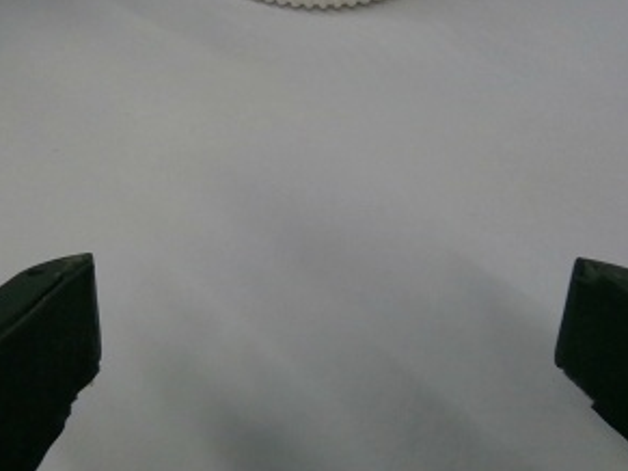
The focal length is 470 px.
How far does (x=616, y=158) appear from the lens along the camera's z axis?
17.3 centimetres

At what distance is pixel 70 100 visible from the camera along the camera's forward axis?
0.644 ft

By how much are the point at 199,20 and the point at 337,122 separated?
0.334ft

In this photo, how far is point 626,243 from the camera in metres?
0.15

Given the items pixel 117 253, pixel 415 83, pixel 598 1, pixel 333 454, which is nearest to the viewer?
pixel 333 454

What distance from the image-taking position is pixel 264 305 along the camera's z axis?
0.14 meters

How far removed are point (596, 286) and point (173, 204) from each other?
127 mm

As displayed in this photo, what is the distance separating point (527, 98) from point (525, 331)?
0.10 metres

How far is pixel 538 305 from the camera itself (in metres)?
0.14

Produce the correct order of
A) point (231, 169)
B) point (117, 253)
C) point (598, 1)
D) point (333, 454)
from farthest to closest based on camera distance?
point (598, 1), point (231, 169), point (117, 253), point (333, 454)

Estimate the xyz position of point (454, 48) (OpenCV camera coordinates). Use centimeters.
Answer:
(6.2, -8.3, 21.2)

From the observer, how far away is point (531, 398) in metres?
0.12

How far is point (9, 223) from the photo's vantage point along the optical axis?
158 millimetres

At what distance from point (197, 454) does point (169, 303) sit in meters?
0.04

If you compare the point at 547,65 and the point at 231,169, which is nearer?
the point at 231,169

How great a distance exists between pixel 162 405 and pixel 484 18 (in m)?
0.22

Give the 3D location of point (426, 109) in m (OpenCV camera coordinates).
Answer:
(0.044, -0.050, 0.189)

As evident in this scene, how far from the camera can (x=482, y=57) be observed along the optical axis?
0.21 meters

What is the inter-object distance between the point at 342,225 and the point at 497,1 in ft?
0.52

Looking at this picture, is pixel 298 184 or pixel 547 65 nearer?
pixel 298 184

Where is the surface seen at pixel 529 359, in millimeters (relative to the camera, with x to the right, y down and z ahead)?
(58, 33, 130)

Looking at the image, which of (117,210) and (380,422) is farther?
(117,210)

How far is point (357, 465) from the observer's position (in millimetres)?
114
